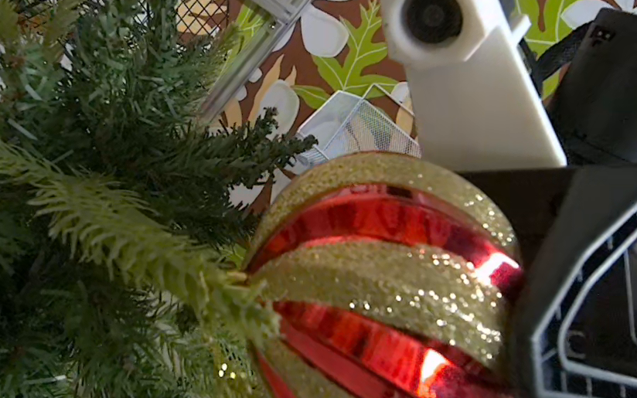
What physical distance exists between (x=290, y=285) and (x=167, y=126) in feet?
0.44

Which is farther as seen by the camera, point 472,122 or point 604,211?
point 472,122

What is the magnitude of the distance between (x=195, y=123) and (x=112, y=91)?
0.188 ft

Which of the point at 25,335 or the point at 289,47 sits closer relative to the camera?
the point at 25,335

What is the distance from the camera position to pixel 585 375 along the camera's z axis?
13.5 cm

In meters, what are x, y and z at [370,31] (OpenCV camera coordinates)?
(0.080, -0.261, 0.860)

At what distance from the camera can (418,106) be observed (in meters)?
0.21

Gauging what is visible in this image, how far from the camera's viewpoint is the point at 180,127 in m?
0.24

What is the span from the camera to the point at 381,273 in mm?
116

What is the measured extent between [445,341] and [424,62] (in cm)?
10.5

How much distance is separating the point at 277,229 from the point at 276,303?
18 mm

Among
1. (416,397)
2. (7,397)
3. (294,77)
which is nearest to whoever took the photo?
(416,397)

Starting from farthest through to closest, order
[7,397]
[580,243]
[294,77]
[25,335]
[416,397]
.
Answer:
[294,77], [25,335], [7,397], [580,243], [416,397]

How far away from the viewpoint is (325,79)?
88.7 centimetres

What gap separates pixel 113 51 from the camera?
17.6cm

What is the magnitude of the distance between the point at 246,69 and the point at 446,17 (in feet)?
2.53

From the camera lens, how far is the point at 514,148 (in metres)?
0.20

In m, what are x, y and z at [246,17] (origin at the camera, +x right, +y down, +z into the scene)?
(-0.121, -0.280, 0.821)

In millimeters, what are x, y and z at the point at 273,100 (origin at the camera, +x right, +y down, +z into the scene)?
(-87, -168, 921)

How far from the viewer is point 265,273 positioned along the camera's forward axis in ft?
0.42

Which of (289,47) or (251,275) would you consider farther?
(289,47)

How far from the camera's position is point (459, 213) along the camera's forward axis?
0.422 ft
